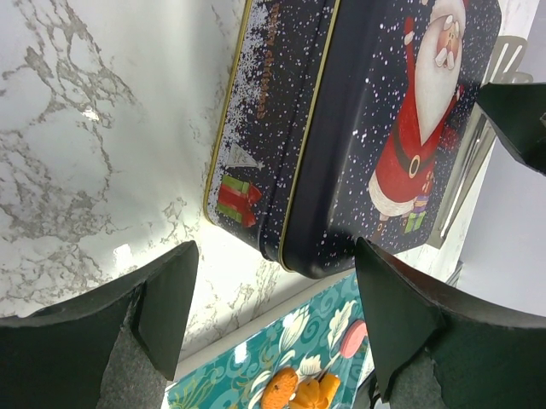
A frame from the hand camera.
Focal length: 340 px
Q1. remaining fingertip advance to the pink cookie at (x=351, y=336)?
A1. 4.1cm

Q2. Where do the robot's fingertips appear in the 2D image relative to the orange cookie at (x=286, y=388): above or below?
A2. above

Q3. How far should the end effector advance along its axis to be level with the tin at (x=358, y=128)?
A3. 2.0cm

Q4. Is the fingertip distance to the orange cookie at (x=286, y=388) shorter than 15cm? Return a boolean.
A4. false

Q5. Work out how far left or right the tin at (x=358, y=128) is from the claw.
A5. 3.2cm right

